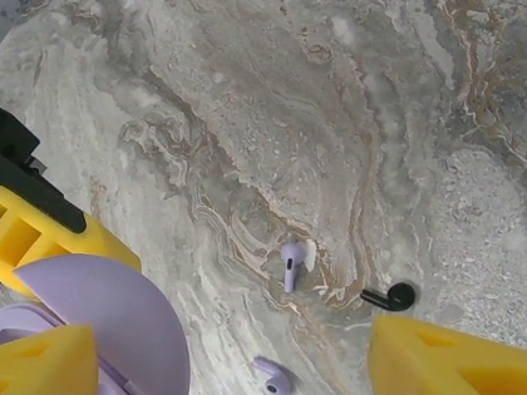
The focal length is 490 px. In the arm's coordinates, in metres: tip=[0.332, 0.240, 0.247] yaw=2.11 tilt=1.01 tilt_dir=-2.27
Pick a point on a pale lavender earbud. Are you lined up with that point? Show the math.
Pale lavender earbud: at (279, 385)
Going straight down, the gripper lands at: (420, 387)
Offset right in the picture ≈ -0.084 m
Offset up in the picture ≈ 0.005 m
Picture right, in the arm's axes = (cos(yaw), sin(yaw)) = (cos(2.11), sin(2.11)) = (-0.513, 0.858)
Picture up, in the arm's axes = (-sin(yaw), cos(yaw)) = (-0.858, -0.513)
Move = offset right × picture right + offset up × picture up = -0.084 × (-0.513, 0.858) + 0.005 × (-0.858, -0.513) = (0.039, -0.075) m
Target = tip + move = (0.332, 0.240) + (0.039, -0.075) = (0.371, 0.165) m
Distance to move = √(0.039² + (-0.075)²) = 0.085 m
Lined up (within 0.02 m)? 0.085 ≥ 0.02, so no
